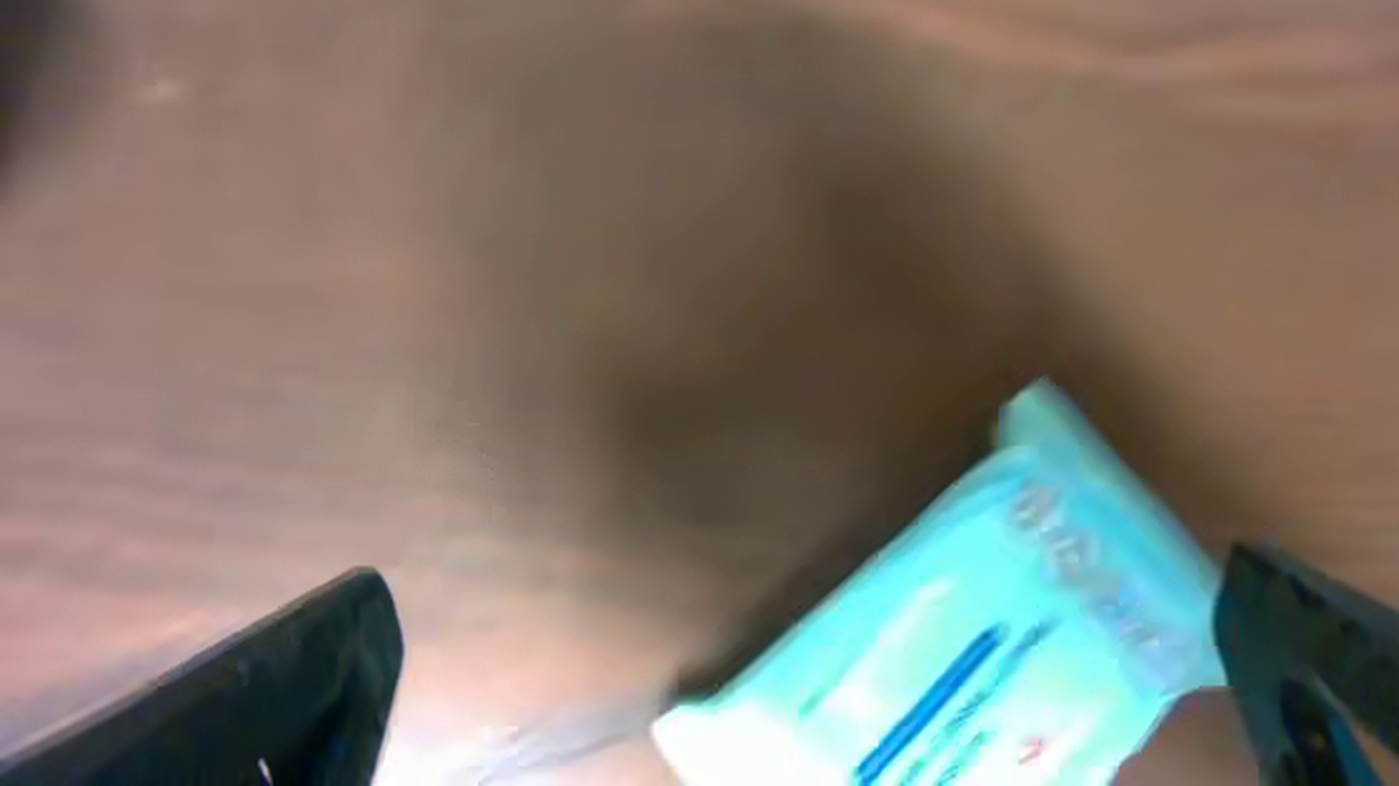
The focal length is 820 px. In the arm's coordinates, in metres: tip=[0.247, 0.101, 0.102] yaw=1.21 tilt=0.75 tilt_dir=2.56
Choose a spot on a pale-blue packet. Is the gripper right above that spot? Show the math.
Pale-blue packet: at (1002, 612)
Where the gripper would land: (701, 605)
Gap right in the image ≈ 0.069 m
Gap up in the image ≈ -0.001 m
Image right, in the arm's axes = (cos(yaw), sin(yaw)) = (cos(1.21), sin(1.21)) = (0.353, 0.936)
Image up, in the arm's axes = (-sin(yaw), cos(yaw)) = (-0.936, 0.353)
Move = gap right · image right + gap up · image up = 0.069 · (0.353, 0.936) + (-0.001) · (-0.936, 0.353) = (0.025, 0.064) m
New position = tip + move = (0.247, 0.101) + (0.025, 0.064) = (0.272, 0.165) m
Length of the move = √(0.025² + 0.064²) = 0.069 m
Lined up (within 0.02 m)? 0.069 ≥ 0.02, so no
